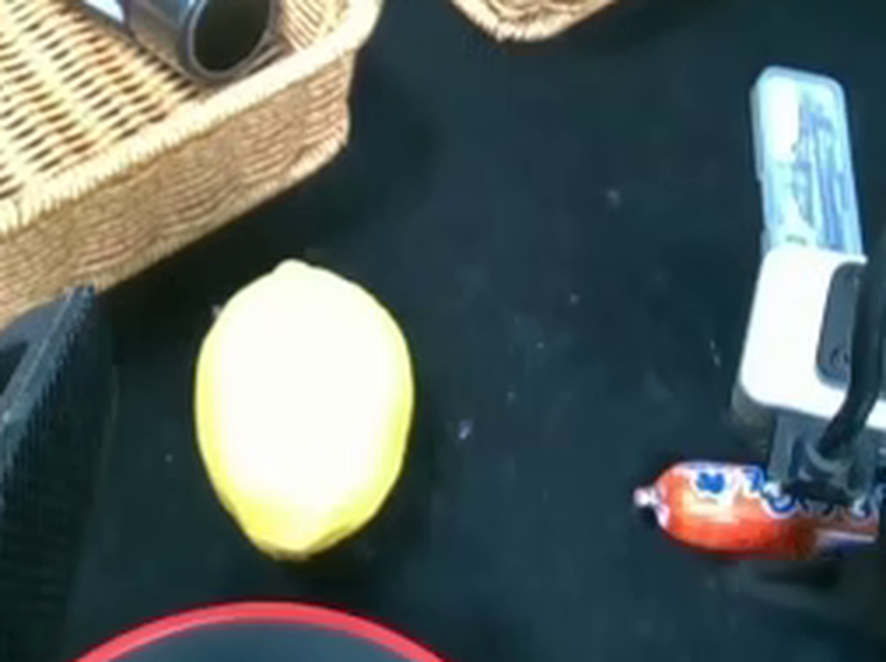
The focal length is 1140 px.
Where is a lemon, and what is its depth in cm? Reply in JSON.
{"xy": [306, 362], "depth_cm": 32.0}
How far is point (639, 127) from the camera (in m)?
0.45
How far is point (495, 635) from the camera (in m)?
0.35
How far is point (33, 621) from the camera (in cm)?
9.7
